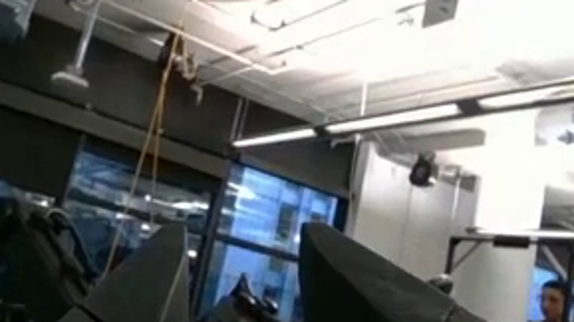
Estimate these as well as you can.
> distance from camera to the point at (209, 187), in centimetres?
528.0 centimetres.
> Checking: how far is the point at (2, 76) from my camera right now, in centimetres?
458.8 centimetres.
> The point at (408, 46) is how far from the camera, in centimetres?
409.0 centimetres.
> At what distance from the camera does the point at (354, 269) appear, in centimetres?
8.8 centimetres.
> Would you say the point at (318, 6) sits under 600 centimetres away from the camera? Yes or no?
Yes.
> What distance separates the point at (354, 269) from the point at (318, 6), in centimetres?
398.1 centimetres.
